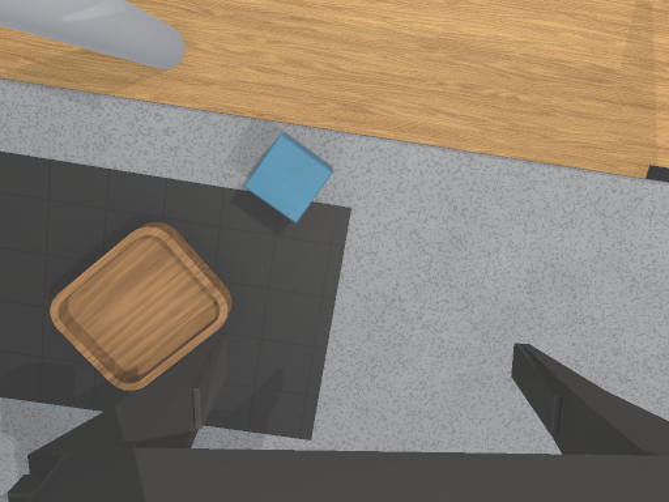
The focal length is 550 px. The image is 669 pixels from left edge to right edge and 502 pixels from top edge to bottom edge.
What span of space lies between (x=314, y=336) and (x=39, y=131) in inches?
10.17

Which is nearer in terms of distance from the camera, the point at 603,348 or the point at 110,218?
the point at 110,218

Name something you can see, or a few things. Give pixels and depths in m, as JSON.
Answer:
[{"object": "tray", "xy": [141, 306], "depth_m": 0.437}, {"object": "block", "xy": [289, 177], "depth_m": 0.373}]

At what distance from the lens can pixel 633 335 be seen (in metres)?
0.453

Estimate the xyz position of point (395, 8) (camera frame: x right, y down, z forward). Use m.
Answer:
(0.126, -0.504, 1.152)

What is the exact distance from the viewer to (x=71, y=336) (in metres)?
0.425

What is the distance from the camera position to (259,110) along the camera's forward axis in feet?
3.929

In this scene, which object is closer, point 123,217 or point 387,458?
point 387,458

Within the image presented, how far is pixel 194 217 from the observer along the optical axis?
0.423 m

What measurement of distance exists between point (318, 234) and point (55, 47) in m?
1.019

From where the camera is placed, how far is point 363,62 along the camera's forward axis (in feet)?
3.859

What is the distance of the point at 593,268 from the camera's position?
17.29 inches

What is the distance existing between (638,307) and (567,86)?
2.902 feet

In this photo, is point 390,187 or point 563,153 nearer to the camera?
point 390,187

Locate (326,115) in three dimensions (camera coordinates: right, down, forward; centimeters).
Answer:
(-1.8, -29.4, 120.2)

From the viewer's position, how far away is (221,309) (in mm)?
422

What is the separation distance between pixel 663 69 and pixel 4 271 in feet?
4.227

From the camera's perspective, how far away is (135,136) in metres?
0.410
